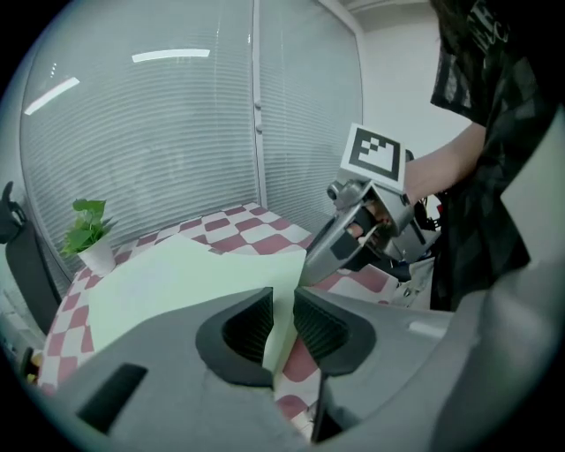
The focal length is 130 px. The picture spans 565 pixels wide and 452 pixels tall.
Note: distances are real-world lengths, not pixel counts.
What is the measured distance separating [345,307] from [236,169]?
0.608 m

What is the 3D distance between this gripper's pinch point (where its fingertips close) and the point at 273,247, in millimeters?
206

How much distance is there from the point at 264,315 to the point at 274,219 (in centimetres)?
36.5

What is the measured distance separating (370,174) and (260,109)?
2.027ft

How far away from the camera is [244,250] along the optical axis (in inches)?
12.05

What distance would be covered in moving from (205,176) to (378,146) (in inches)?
22.20

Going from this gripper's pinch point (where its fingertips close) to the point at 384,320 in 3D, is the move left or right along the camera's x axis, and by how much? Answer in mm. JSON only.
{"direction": "right", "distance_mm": 44}

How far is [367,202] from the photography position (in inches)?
4.75

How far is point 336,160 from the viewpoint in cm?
93.2

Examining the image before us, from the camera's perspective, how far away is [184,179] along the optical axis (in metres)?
0.434

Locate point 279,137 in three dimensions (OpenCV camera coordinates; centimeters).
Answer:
(-1.7, -43.6, 60.1)

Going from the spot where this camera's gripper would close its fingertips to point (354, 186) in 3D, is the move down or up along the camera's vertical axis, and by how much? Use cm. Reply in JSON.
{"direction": "up", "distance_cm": 9.2}

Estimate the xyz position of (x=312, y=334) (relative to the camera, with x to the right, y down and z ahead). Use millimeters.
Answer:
(22, 80, 79)

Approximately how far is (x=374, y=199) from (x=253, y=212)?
0.437m

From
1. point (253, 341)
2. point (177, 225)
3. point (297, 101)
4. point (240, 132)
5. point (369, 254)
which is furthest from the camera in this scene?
point (297, 101)

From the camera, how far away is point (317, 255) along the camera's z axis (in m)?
0.129

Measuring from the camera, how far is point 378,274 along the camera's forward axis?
0.719 ft

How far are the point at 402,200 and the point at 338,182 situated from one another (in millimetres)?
83

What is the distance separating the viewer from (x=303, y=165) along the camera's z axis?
0.759 m

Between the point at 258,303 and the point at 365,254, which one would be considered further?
the point at 365,254

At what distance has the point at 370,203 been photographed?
0.121m

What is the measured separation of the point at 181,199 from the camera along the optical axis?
1.472 feet

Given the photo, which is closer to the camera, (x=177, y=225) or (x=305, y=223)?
(x=177, y=225)

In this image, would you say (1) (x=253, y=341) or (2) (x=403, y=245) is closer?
(1) (x=253, y=341)

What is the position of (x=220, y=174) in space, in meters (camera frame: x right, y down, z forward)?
(-0.263, -0.208, 0.512)

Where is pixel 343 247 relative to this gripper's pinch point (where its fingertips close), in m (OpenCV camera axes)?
(0.051, -0.030, 0.012)

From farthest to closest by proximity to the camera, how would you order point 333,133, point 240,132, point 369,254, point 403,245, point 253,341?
point 333,133, point 240,132, point 369,254, point 403,245, point 253,341
